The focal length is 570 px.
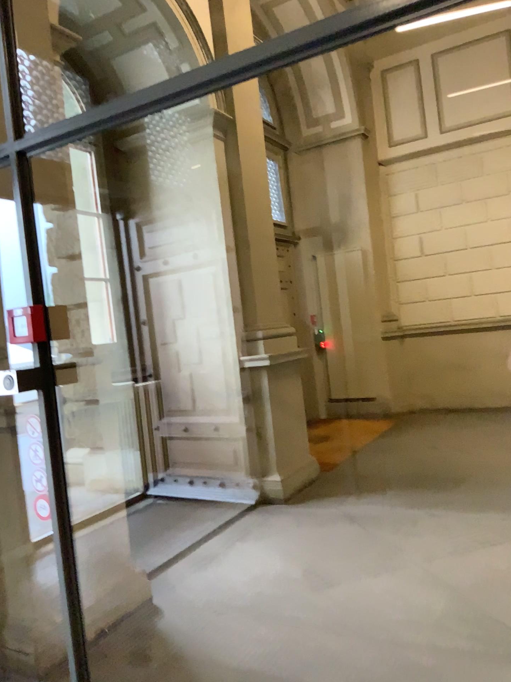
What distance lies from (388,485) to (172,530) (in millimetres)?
1901

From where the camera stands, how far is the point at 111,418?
3.33m

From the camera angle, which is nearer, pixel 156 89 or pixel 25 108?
pixel 156 89

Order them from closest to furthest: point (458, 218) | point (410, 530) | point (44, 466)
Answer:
point (458, 218) < point (44, 466) < point (410, 530)

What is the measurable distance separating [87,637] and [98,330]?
5.46ft

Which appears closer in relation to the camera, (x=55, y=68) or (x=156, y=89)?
(x=156, y=89)

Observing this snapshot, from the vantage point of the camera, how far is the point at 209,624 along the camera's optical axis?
308 centimetres

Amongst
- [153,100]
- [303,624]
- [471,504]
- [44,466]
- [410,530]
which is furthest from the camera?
[471,504]

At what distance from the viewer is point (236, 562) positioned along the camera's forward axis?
152 inches

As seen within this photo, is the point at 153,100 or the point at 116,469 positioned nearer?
the point at 153,100

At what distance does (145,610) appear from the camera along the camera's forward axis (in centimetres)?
331

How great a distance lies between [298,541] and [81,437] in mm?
1844

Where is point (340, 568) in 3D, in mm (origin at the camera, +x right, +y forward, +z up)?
(540, 3604, -1437)

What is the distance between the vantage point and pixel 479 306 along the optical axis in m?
1.43

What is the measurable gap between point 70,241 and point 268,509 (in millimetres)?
2738

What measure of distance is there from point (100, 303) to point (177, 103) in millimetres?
1902

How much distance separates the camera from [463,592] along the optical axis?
313 cm

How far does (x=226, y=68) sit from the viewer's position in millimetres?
1670

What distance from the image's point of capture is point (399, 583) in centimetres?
330

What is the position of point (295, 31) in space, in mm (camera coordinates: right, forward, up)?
(110, 1569, 856)

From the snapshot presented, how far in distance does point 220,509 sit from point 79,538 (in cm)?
198

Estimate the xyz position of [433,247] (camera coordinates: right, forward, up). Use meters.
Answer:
(0.47, 1.49, 0.25)

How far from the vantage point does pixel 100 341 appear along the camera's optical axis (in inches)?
132
